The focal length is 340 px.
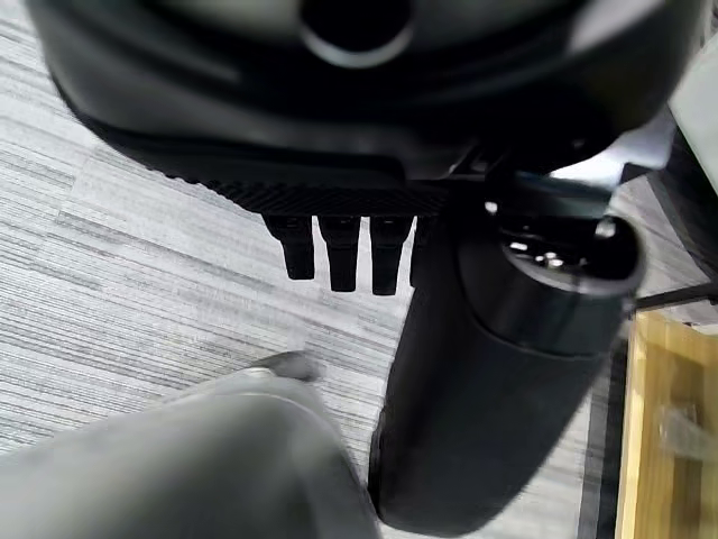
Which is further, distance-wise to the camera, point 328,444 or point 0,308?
point 0,308

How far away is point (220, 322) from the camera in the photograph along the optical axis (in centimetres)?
51.7

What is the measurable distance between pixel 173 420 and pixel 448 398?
83 mm

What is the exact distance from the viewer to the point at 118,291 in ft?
1.60

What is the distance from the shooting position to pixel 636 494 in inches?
23.52

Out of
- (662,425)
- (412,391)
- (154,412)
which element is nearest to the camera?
(412,391)

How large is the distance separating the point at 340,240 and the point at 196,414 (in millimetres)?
81

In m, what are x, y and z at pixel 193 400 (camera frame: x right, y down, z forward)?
(-0.084, 0.054, 0.158)

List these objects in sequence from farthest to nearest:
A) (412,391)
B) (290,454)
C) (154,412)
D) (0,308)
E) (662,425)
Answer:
(662,425), (0,308), (154,412), (290,454), (412,391)

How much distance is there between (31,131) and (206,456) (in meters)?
0.67

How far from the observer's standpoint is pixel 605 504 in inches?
26.85

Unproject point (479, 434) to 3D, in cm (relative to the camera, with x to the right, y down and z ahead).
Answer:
(1.9, 2.8, 6.2)

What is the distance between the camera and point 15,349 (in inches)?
17.52

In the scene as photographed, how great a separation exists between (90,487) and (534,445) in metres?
0.09

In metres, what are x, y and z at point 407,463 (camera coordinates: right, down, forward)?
(0.007, 0.038, 0.073)

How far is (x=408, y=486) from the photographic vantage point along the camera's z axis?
0.08 metres

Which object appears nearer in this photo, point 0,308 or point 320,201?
point 320,201

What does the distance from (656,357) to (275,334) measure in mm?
729

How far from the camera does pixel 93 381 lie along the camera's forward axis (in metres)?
0.46

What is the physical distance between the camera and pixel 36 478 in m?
0.08

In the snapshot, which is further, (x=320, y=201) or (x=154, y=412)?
(x=154, y=412)

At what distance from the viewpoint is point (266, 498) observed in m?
0.11

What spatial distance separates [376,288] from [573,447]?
72.0 cm
